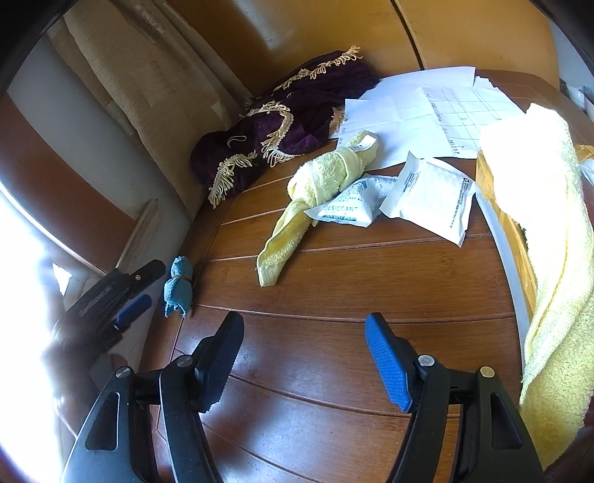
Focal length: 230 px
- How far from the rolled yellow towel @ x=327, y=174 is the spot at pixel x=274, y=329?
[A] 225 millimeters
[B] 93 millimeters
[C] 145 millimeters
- C
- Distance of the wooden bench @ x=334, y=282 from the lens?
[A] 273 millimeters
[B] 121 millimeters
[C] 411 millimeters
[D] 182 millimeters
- D
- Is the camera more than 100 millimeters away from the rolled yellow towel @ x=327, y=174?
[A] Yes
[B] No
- A
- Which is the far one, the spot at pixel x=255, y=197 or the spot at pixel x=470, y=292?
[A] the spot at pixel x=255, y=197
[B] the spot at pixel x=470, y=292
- A
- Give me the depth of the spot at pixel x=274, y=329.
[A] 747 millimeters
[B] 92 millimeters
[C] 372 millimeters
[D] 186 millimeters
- D
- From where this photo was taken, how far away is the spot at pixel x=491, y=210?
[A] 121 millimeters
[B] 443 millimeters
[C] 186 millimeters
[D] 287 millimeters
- A
